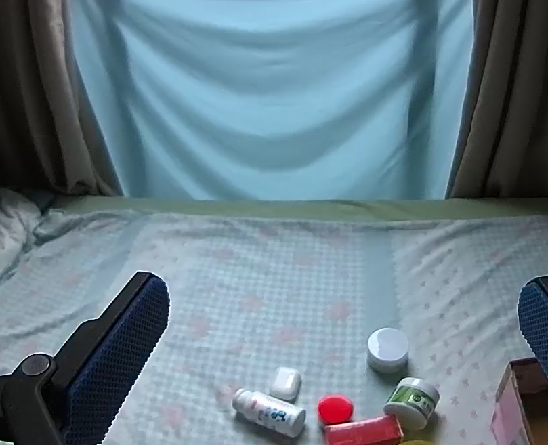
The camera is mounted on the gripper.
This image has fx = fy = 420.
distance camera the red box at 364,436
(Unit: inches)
20.7
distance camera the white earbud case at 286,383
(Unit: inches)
25.3
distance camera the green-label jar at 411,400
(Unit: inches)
21.1
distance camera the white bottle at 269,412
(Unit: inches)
22.6
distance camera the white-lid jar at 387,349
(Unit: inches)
25.3
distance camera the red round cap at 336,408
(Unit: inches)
22.6
